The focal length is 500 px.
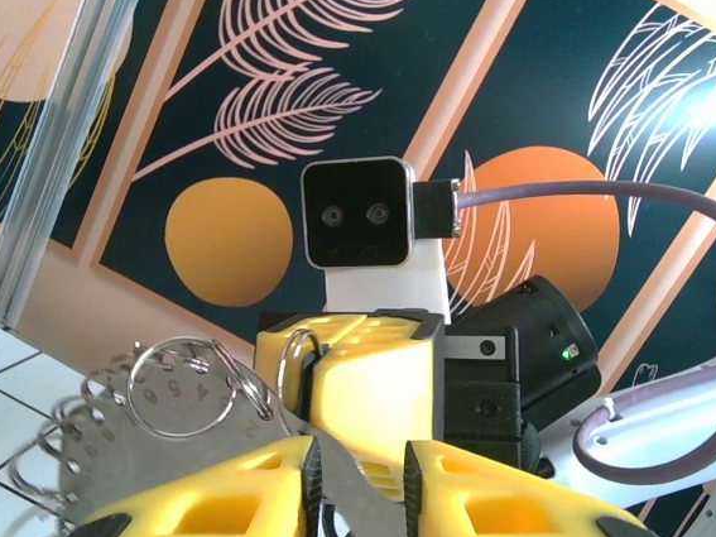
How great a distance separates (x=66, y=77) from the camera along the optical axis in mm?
628

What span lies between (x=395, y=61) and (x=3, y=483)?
23.88 inches

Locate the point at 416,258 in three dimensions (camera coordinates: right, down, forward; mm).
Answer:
(23, -4, 201)

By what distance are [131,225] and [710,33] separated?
2.479 feet

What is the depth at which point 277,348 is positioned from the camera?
12.9cm

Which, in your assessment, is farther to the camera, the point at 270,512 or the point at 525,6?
the point at 525,6

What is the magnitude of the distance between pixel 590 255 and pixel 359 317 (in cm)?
56.2

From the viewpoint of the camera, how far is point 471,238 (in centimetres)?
64.8

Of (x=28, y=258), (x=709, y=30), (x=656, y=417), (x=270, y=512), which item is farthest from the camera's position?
(x=28, y=258)

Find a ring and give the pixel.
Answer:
[179,387]

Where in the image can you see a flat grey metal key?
[355, 493]

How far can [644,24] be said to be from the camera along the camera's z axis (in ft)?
1.919

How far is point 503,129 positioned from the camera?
621 millimetres

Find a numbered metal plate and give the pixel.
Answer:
(130,466)

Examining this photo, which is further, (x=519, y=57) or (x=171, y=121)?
(x=171, y=121)

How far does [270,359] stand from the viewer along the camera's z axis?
0.129 metres

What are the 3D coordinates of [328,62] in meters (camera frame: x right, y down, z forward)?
(-0.036, -0.255, 0.624)

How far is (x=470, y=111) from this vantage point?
0.620 metres

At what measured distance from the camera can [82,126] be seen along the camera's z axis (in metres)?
0.656

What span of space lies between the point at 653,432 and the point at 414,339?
226 millimetres

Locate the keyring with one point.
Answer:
(289, 354)
